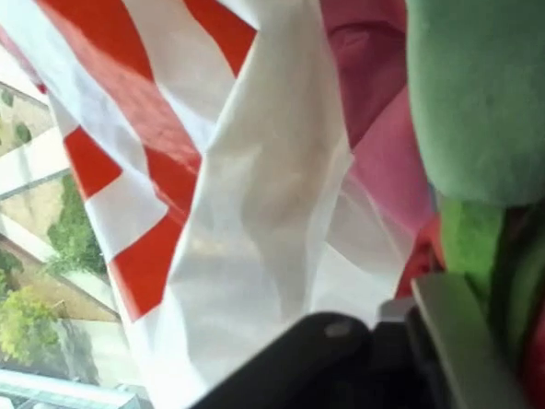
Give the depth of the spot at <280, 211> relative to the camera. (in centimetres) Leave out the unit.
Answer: 18.9
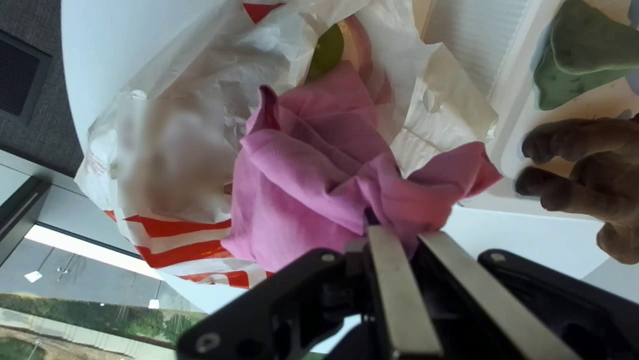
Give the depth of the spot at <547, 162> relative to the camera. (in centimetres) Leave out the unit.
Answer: 38.8
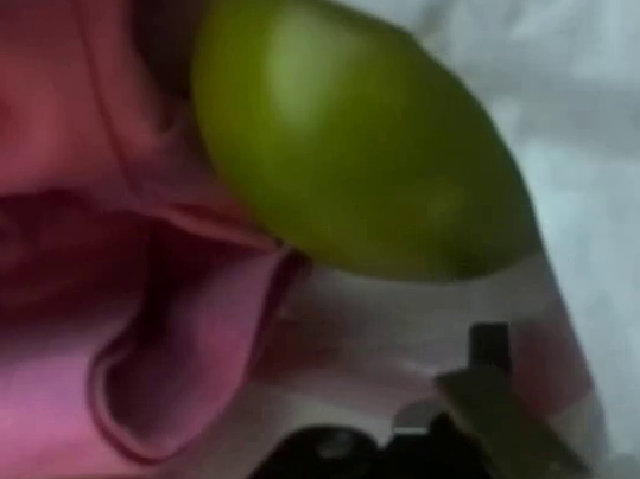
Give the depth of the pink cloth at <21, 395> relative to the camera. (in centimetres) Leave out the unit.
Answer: 14.1
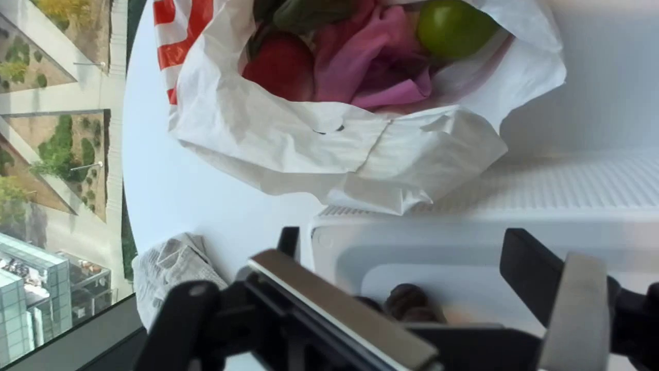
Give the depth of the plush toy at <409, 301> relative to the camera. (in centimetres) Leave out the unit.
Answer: 27.5
